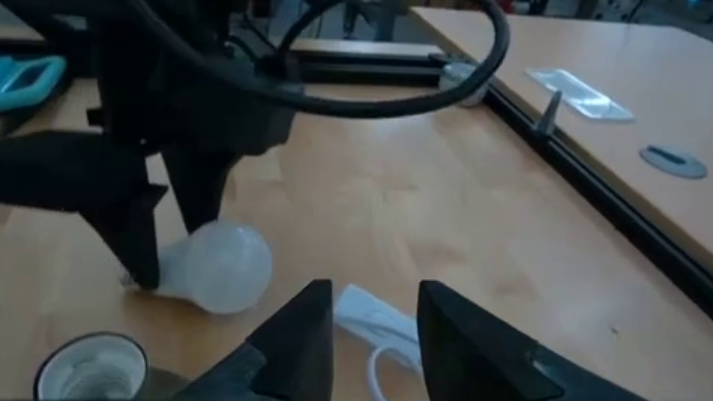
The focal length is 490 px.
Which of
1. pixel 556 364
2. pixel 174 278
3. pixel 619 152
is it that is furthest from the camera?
pixel 619 152

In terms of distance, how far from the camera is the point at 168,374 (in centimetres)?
26.6

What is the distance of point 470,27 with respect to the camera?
1.04m

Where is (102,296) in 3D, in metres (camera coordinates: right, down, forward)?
(-0.166, 0.063, 0.310)

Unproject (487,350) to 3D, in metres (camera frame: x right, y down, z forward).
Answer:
(0.019, 0.022, 0.073)

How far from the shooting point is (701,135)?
28.10 inches

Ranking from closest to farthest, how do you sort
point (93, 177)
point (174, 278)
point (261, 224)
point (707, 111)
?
point (93, 177)
point (174, 278)
point (261, 224)
point (707, 111)

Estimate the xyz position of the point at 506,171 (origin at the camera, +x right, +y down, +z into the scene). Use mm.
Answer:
(160, -30, 536)

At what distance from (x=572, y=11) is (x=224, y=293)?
356.5cm

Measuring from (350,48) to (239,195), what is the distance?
419mm

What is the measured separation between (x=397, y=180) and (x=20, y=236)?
1.050 feet

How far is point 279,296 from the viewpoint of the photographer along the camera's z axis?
1.099ft

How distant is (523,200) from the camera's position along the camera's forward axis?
492 mm

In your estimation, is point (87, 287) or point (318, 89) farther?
point (318, 89)

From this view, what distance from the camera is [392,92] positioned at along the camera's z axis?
2.183 feet

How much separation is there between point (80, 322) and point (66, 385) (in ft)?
0.42

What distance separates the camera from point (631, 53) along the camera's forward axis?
3.539ft

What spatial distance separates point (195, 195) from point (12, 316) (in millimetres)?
132

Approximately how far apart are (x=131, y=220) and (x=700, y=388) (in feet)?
1.21

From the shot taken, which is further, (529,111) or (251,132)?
(529,111)

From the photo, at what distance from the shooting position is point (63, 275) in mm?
319

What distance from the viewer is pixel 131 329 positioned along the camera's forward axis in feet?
0.96

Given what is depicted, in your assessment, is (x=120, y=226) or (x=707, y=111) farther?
(x=707, y=111)
